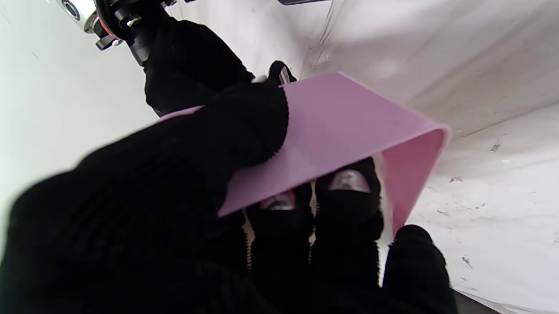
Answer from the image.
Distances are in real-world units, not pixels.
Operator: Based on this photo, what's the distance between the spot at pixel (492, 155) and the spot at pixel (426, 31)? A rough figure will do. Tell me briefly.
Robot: approx 0.12 m
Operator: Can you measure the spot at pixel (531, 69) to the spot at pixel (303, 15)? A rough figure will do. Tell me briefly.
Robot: Somewhere around 0.18 m.
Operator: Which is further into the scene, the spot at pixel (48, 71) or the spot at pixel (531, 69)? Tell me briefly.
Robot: The spot at pixel (48, 71), by depth.
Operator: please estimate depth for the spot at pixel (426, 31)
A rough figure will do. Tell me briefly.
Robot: I'd estimate 0.18 m.
